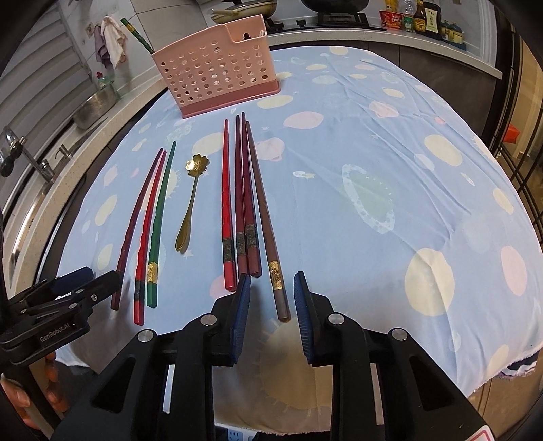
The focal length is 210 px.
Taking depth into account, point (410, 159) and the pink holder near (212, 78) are 11.9 in apart.
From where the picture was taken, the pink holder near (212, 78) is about 10.3 in away.
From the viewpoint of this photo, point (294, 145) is 8.1 in away.
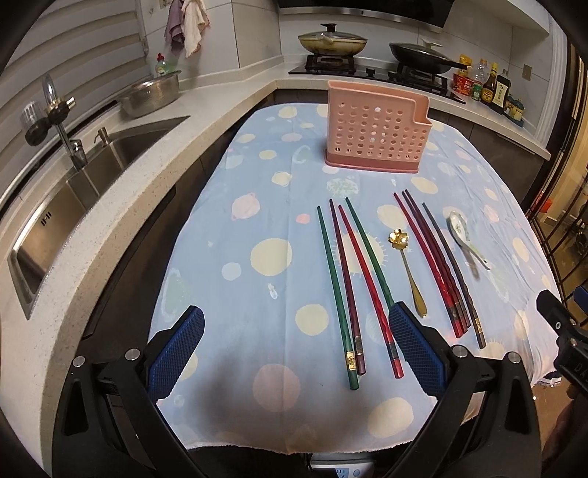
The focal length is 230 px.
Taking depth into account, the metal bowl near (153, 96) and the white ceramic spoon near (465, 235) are 37.0 in apart.
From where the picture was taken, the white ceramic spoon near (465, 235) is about 10.9 in away.
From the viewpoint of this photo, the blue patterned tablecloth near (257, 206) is 12.8 in away.
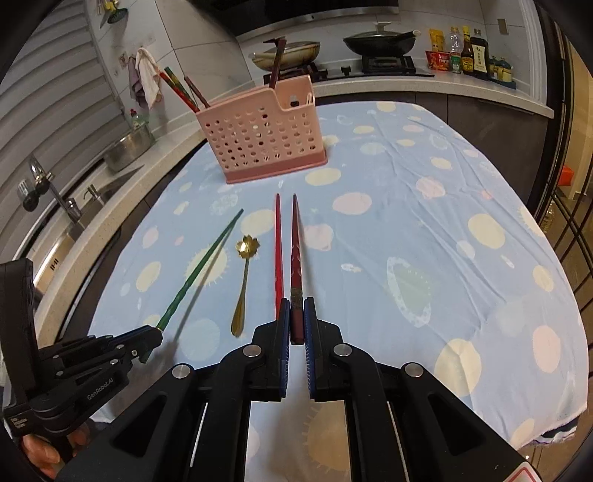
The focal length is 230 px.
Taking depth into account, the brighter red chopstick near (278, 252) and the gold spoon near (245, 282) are 1.9 in apart.
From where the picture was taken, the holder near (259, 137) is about 12.6 in away.
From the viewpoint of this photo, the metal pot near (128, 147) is 26.3 in away.
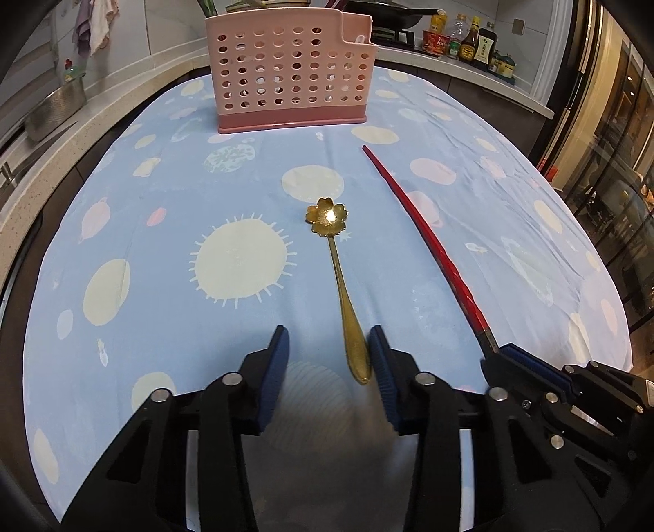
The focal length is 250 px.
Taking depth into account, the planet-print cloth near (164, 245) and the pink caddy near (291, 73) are 8.2 in apart.
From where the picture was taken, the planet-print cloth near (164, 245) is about 6.0 in away.
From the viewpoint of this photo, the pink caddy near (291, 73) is 8.1 in away.
